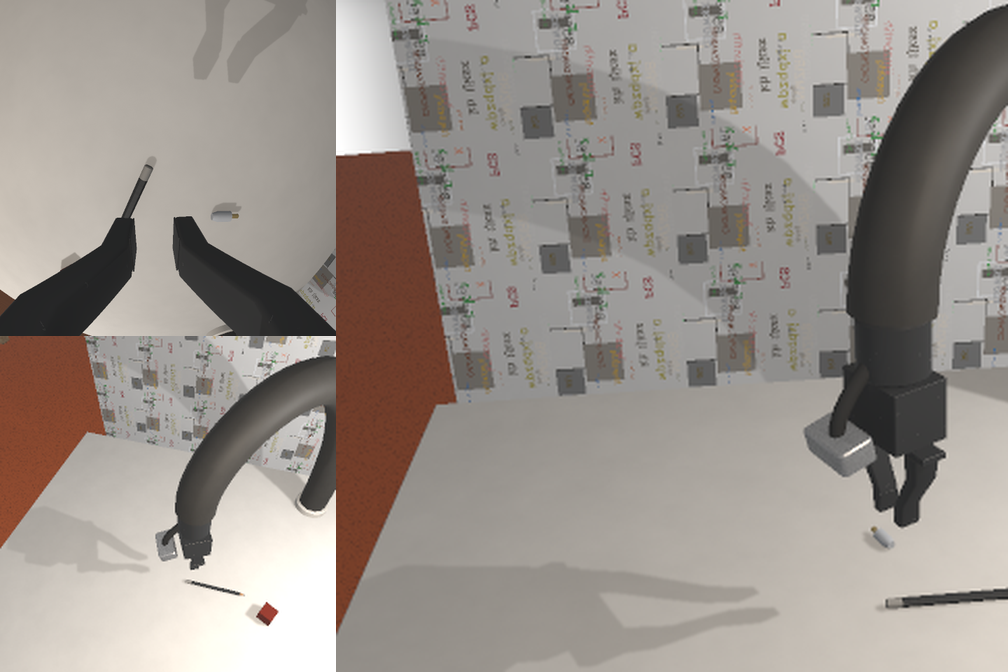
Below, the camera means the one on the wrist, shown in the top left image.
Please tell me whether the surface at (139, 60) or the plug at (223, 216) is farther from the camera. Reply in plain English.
I'd go with the plug at (223, 216).
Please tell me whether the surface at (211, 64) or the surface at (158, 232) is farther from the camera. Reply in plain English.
I'd go with the surface at (158, 232).
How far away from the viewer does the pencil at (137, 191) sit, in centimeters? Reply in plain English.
About 17.2 centimetres.
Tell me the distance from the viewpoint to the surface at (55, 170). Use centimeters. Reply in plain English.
It's about 16.8 centimetres away.
